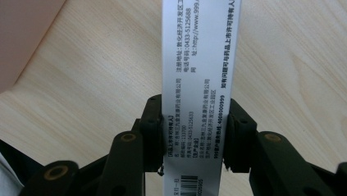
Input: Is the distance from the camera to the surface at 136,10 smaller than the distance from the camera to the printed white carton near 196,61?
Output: no
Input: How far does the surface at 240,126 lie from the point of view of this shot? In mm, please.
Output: Looks like 72 mm.
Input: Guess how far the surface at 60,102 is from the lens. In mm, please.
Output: Close to 174 mm.
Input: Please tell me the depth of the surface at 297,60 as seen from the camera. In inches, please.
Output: About 6.2 in.
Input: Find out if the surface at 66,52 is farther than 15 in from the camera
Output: no
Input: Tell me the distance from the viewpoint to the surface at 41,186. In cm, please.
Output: It's roughly 4.9 cm from the lens.
